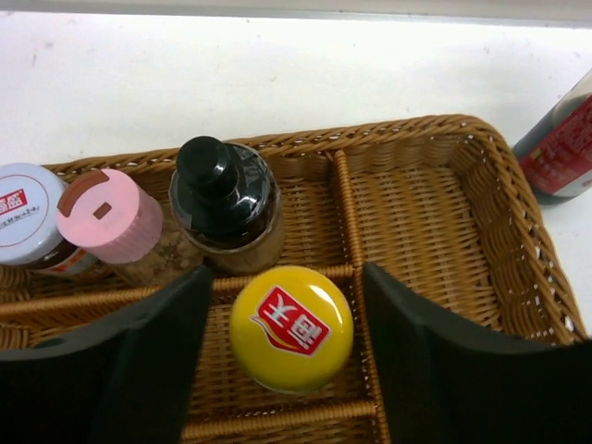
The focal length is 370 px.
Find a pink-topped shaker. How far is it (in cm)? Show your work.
Pixel: (106, 222)
Edges: (103, 260), (155, 201)
Apparent span = √((155 − 103)² + (260 − 201)²) = 79 px
True span ≈ 4.4 cm
Depth = focal length × true span / apparent span = 370 × 4.4 / 79 = 20.6 cm
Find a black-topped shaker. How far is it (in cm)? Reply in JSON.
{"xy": [222, 199], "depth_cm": 18.2}
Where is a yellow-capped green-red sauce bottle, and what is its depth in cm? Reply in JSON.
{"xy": [292, 329], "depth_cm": 9.4}
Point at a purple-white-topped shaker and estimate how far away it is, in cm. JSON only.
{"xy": [23, 209], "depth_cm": 20.9}
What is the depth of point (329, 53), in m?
0.370
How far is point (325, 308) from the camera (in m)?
0.096
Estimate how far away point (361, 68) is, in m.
0.363
